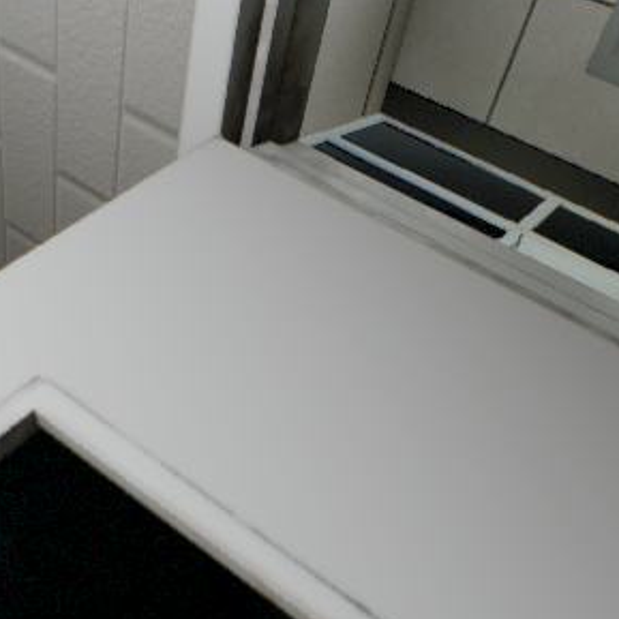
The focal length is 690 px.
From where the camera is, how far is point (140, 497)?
2.25ft

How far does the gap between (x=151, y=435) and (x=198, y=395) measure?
0.23ft

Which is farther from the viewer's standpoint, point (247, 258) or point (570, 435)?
point (247, 258)

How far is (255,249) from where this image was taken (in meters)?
0.94

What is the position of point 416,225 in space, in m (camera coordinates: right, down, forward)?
(0.17, -0.13, 1.09)

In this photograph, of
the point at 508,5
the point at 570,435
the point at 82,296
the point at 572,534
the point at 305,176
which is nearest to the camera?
the point at 572,534

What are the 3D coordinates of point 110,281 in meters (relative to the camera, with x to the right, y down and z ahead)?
(-0.25, -0.03, 0.87)

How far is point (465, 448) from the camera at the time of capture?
744mm

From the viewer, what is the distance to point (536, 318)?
2.92 feet

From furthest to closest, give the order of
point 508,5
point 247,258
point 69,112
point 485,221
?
point 508,5 > point 485,221 > point 69,112 > point 247,258

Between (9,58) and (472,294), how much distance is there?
1049 mm

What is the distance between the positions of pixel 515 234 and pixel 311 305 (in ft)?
9.33

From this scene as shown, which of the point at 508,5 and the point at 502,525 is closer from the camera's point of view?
the point at 502,525

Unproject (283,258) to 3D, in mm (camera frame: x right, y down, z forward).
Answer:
(-33, -66, 930)

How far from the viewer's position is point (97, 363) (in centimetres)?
79

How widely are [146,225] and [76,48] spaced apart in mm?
529

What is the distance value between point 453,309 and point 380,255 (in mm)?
130

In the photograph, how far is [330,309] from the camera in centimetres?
87

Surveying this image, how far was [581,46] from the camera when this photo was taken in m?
3.78

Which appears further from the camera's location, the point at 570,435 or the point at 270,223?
the point at 270,223

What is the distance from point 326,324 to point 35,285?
362 mm

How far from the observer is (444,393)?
0.79 meters

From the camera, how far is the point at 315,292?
890mm
